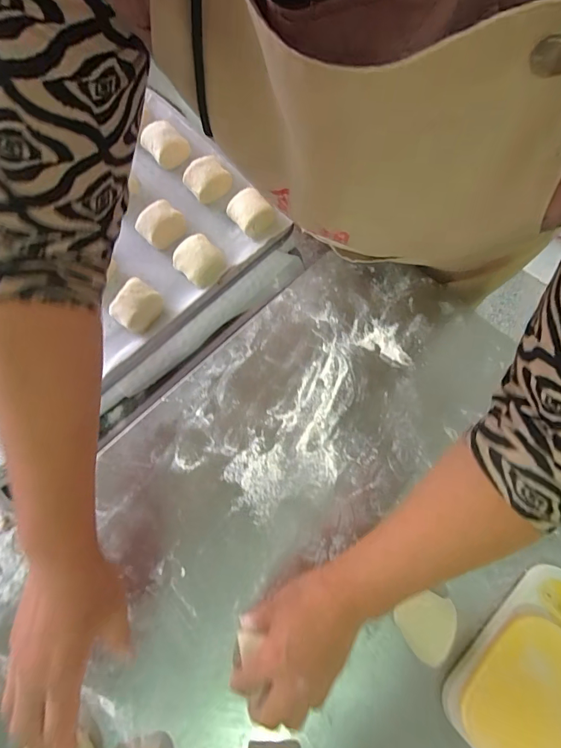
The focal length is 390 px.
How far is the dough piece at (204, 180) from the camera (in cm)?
61.7
